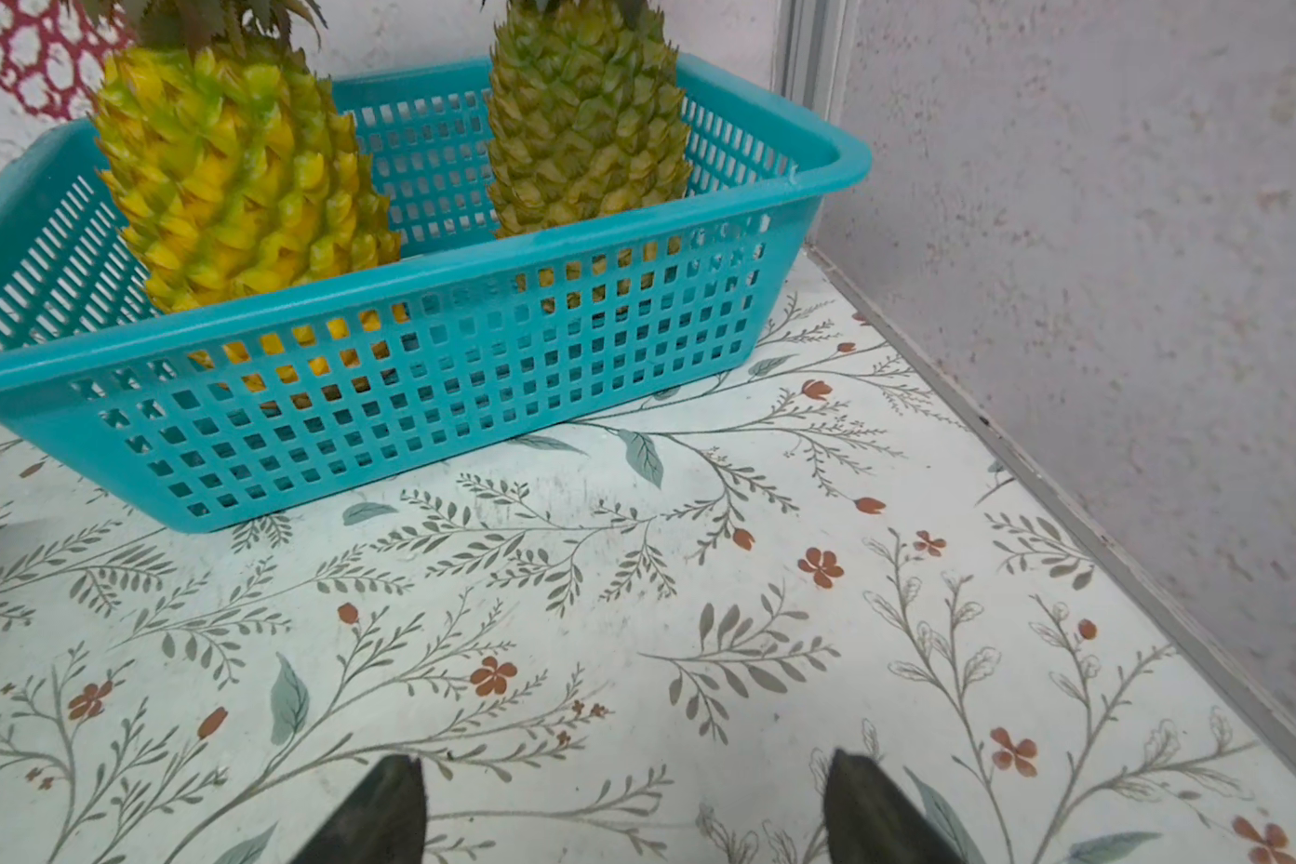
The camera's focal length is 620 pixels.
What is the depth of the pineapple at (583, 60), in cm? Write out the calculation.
Actual span ≈ 8.7 cm
Edges: (493, 64), (675, 56)
Span in the image = sqrt((675 - 493)^2 + (64 - 56)^2) = 182 px
Depth = focal length * actual span / span in the image = 620 * 8.7 / 182 = 29.6 cm
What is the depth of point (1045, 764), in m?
0.189
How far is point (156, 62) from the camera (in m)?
0.228
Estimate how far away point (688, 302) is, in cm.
27.6
